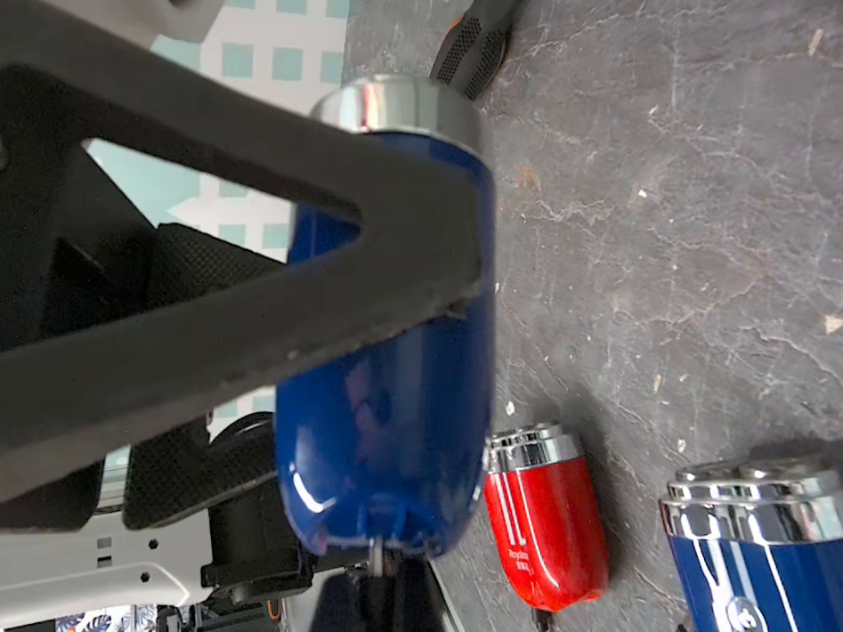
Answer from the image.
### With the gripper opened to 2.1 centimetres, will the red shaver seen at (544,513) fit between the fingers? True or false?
False.

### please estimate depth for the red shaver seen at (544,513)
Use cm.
24.6 centimetres.

